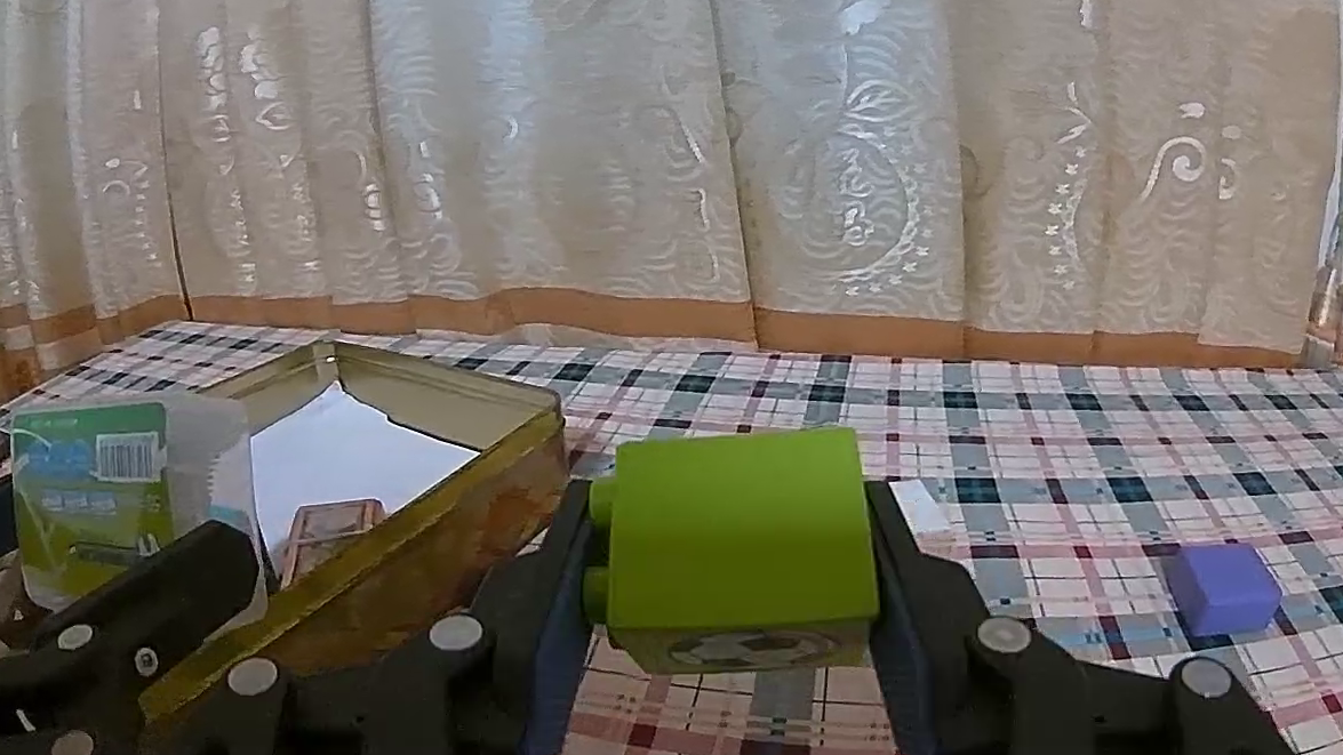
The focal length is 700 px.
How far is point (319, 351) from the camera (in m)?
0.380
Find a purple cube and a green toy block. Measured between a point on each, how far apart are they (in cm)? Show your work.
Purple cube: at (1225, 589), depth ≈ 20.4 cm
Green toy block: at (740, 527), depth ≈ 9.8 cm
Difference in the image plane ≈ 20.4 cm
Depth difference = 20.4 − 9.8 = 10.6 cm
Straight-line distance = √(difference in the image plane² + depth difference²) = √(20.4² + 10.6²) = 23.0 cm
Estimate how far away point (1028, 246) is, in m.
0.448
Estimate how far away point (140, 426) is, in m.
0.105
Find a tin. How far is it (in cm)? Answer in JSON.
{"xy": [488, 504], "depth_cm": 26.5}
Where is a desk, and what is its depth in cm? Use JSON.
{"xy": [1117, 447], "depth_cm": 35.3}
